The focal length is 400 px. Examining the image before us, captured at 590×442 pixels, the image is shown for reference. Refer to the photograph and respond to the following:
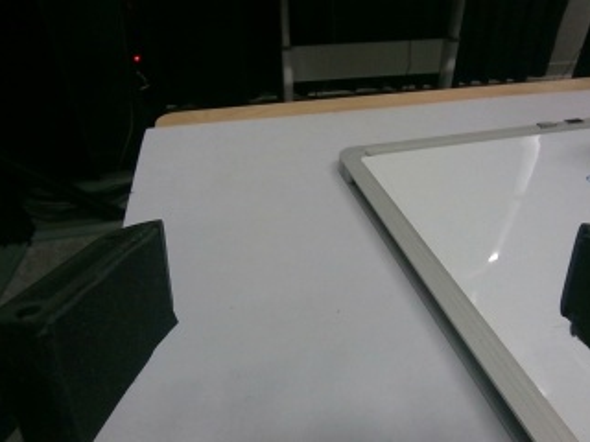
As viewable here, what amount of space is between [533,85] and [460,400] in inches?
21.37

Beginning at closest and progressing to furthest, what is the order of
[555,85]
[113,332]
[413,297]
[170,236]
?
[113,332] < [413,297] < [170,236] < [555,85]

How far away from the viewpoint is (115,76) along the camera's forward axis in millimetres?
1272

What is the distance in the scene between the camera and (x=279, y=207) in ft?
0.977

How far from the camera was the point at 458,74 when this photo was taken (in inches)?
74.24

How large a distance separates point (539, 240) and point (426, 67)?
5.852ft

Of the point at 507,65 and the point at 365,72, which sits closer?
the point at 365,72

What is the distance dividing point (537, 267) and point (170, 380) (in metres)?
0.205

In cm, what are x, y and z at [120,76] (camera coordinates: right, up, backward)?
(-53.3, 44.6, -127.6)

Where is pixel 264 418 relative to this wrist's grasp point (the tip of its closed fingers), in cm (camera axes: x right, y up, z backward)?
(-3.2, -7.6, -5.7)

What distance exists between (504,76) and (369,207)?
208.9 cm

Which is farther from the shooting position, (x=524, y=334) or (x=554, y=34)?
(x=554, y=34)

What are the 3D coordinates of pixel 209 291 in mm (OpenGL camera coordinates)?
(-48, -40, -232)

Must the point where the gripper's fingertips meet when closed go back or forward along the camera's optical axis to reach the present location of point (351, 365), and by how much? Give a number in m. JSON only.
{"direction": "forward", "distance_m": 0.074}

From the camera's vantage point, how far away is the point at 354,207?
0.292 m

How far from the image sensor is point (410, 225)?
25.4 centimetres

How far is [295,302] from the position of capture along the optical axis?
22.0 centimetres

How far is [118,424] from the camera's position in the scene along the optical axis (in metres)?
0.172

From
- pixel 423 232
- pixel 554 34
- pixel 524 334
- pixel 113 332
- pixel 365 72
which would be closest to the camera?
pixel 113 332

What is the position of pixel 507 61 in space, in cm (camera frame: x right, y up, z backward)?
(107.4, 80.5, -192.5)

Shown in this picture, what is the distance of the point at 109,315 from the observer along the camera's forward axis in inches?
2.76

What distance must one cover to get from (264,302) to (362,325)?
2.15 inches

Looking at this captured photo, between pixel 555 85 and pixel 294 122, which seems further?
pixel 555 85

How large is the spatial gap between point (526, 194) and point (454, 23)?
67.83 inches

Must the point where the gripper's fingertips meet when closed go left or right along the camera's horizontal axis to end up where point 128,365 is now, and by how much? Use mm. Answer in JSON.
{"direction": "left", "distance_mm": 49}

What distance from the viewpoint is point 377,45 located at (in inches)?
67.49

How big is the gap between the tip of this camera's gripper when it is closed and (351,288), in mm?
119
